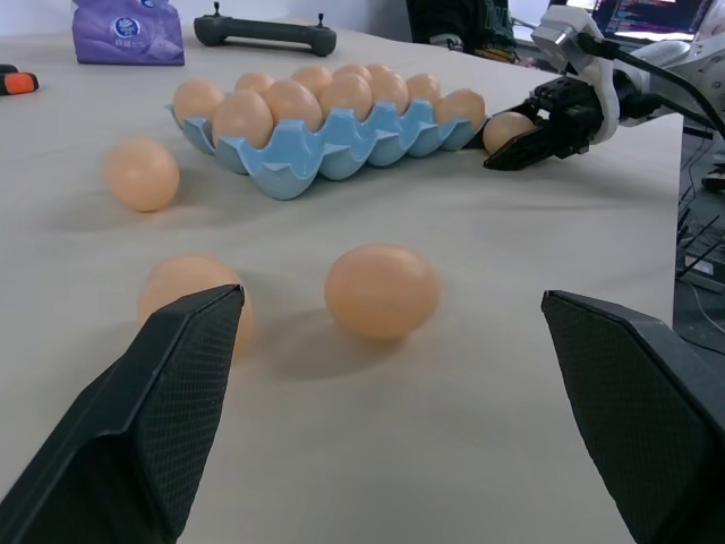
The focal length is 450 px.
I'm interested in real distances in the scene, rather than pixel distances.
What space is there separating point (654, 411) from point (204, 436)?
73 mm

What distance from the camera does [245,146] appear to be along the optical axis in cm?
27.1

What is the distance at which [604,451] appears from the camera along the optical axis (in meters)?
0.077

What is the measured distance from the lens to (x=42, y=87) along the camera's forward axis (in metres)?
0.431

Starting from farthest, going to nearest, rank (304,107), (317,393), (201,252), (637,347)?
(304,107)
(201,252)
(317,393)
(637,347)

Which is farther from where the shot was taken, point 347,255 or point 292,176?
point 292,176

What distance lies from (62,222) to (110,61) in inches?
15.43

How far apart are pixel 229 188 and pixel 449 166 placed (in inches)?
6.96

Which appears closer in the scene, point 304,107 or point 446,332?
point 446,332

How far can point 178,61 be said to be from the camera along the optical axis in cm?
55.7

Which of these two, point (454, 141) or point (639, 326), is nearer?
point (639, 326)

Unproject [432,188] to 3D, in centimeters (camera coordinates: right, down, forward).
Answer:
(5.2, -6.2, 32.5)

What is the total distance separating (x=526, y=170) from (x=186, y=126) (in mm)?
271

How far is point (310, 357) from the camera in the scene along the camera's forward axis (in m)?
0.176

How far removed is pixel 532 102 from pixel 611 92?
59 millimetres

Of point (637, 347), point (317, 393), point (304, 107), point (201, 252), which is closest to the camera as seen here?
point (637, 347)

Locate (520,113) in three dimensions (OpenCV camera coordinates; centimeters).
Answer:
(13.4, -13.4, 37.2)

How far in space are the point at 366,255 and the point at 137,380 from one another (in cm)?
11.9

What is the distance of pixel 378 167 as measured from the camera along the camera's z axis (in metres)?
0.346

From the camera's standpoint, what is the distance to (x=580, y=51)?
0.337 metres

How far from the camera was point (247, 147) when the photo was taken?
27.3 cm

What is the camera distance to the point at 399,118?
36.5 cm

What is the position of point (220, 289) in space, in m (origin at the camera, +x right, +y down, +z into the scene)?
(-0.031, 0.004, 0.097)
